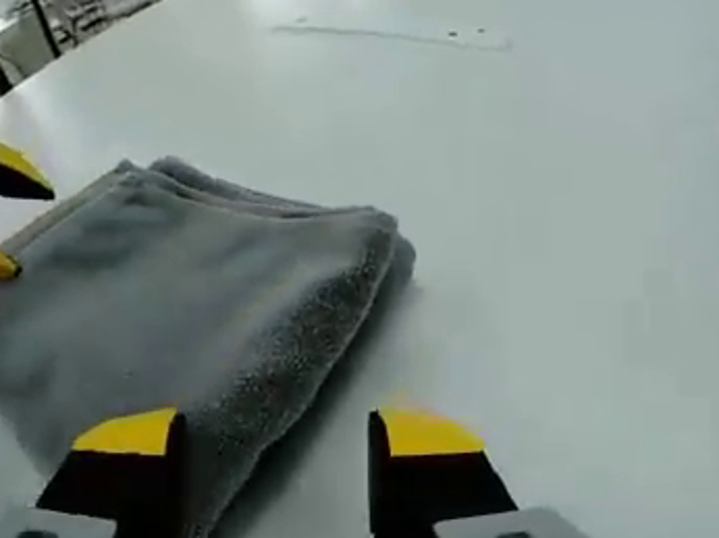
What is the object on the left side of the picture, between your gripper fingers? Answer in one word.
Towel

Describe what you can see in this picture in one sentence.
A folded grey cloth lies on a smooth white table, with black and yellow gripper fingertips showing at the bottom and left edges.

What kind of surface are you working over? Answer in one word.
Table

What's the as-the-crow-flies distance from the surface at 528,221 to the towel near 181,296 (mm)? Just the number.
184

